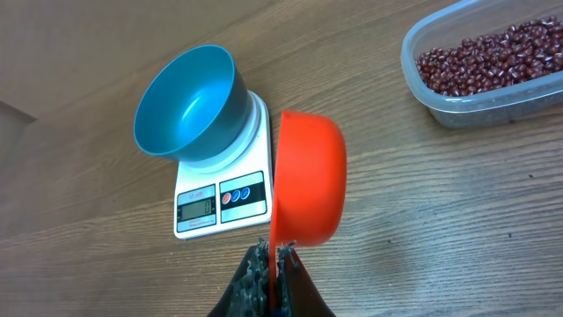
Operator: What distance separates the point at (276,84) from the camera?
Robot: 45.2 centimeters
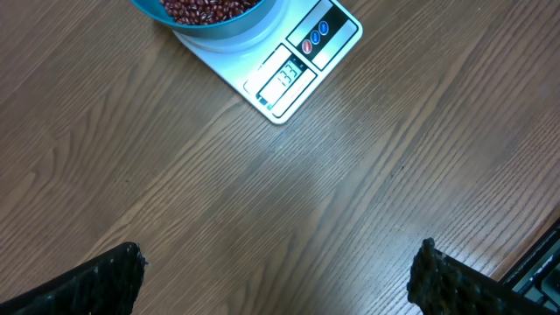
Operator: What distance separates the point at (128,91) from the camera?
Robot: 34.7 centimeters
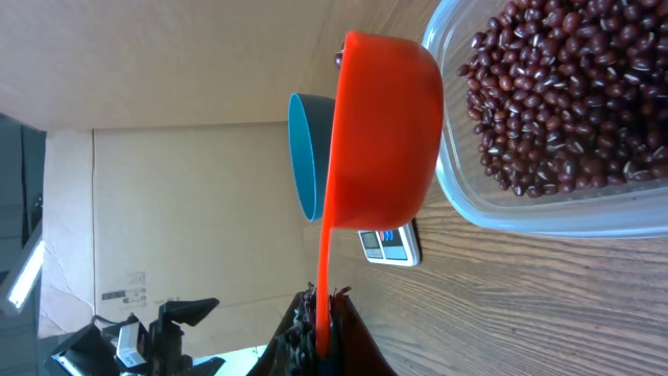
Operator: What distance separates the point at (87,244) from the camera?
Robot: 102.2 centimeters
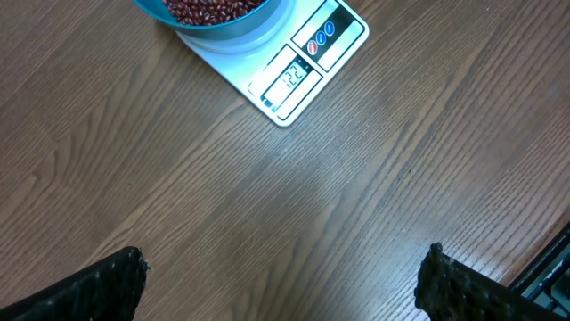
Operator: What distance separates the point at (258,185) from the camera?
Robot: 33.5 centimeters
